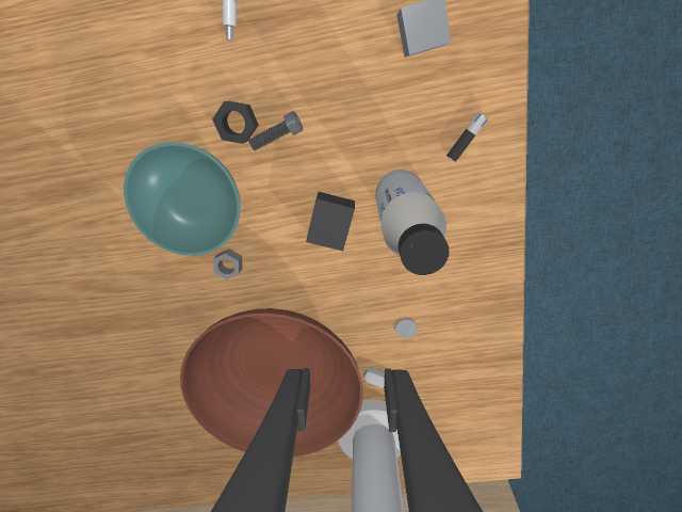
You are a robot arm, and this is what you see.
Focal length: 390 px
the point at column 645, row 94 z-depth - 103 cm
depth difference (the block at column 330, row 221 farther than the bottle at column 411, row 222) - 11 cm
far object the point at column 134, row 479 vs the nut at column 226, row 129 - the point at column 134, row 479
